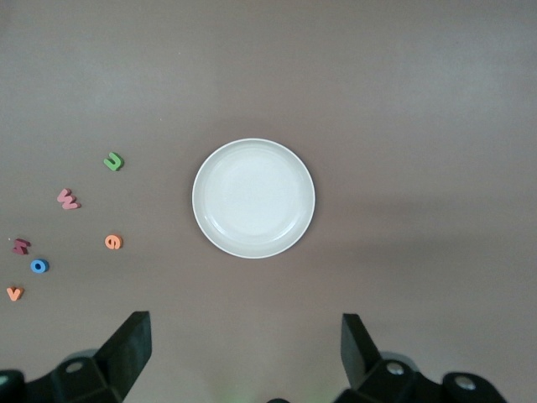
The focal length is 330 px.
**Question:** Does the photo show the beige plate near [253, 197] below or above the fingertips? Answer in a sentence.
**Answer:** In the photo, the beige plate near [253, 197] is above the fingertips.

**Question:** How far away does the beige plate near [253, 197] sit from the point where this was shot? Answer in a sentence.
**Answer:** I'd say 54.4 cm.

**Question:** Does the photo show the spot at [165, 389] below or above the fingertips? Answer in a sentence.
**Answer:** The spot at [165, 389] appears below the fingertips in the photo.

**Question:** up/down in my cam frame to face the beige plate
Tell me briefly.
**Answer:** Needs to go up.

